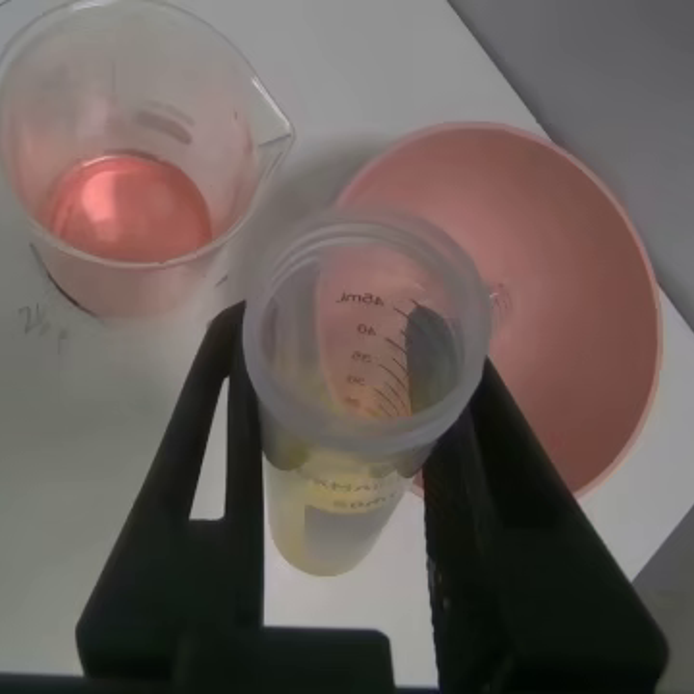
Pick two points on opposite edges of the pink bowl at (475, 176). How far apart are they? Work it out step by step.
Real size: about 14.1 cm
Edge pixels: (420, 132), (646, 410)
Size in pixels = sqrt((646 - 420)^2 + (410 - 132)^2) = 358 px
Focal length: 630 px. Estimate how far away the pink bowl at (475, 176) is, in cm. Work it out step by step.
Depth = focal length * real size / size in pixels = 630 * 14.1 / 358 = 24.8 cm
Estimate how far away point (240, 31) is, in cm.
30.0
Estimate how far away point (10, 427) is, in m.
0.25
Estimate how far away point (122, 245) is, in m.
0.27
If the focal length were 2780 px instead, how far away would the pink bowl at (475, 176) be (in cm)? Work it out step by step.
Depth = focal length * real size / size in pixels = 2780 * 14.1 / 358 = 109.5 cm
